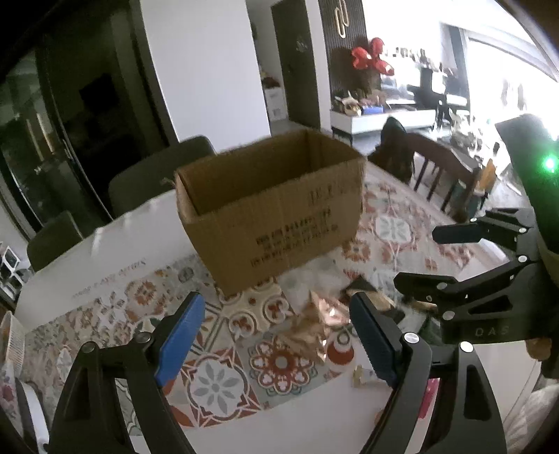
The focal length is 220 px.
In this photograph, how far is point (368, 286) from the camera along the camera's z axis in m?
0.268

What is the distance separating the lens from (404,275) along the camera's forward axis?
0.449 feet

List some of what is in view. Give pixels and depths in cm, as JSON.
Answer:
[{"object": "shiny rose-gold packet", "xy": [314, 332], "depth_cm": 21.8}, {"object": "open brown cardboard box", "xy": [273, 206], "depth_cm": 22.4}, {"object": "patterned tablecloth", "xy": [217, 381], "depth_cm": 21.8}]

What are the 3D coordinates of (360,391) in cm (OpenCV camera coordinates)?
(9.5, 17.7, 18.6)

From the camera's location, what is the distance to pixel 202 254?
0.744 feet

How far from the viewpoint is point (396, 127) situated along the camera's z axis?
54.6cm

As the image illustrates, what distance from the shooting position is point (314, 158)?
0.358 metres

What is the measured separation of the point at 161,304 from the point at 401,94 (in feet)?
11.706

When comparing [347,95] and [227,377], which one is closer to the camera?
[227,377]

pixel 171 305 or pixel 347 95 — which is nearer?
pixel 171 305

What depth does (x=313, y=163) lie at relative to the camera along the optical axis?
368 mm

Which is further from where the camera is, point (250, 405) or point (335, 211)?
point (335, 211)

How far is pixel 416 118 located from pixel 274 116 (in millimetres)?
2237

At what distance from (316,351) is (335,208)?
17.6 centimetres

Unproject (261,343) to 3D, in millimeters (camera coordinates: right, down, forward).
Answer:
(-20, 135, 250)

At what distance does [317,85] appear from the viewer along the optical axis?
83.65 inches

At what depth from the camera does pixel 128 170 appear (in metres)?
0.516

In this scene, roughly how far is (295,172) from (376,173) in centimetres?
23.3
